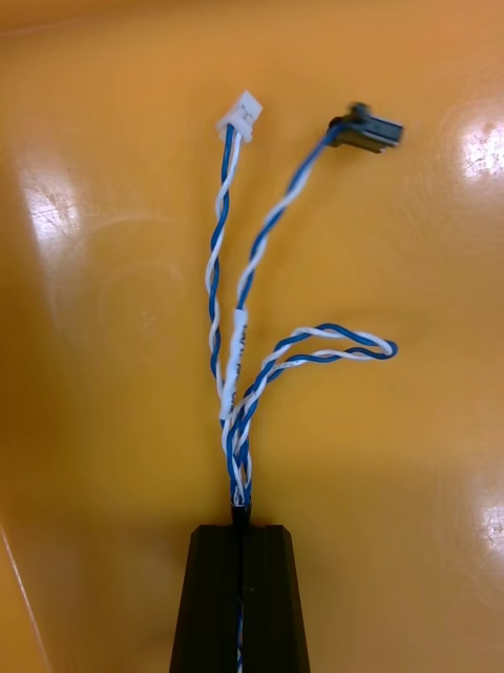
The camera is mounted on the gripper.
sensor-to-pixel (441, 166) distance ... 8 cm
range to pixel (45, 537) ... 10 cm
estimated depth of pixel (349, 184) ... 8 cm
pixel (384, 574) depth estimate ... 10 cm
